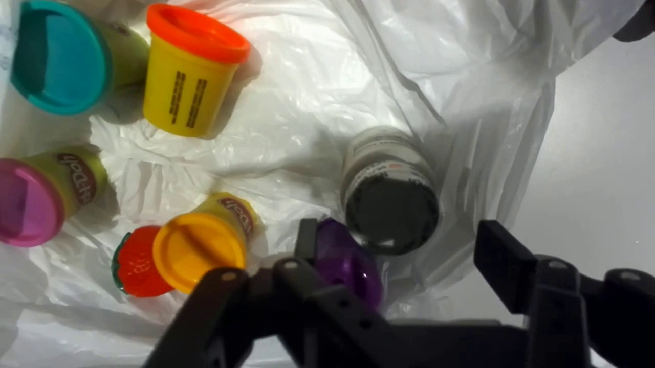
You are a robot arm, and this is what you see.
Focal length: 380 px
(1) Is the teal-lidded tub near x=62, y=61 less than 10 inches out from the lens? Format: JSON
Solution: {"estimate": true}
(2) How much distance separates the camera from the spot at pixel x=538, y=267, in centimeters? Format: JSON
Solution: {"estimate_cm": 12.0}
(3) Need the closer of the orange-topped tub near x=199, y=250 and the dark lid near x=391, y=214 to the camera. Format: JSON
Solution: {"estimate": "dark lid"}
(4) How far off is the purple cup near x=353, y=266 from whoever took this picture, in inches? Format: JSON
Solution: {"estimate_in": 7.7}
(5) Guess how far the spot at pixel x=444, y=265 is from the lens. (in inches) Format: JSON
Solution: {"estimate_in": 8.5}
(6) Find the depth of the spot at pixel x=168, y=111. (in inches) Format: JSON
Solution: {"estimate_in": 7.6}
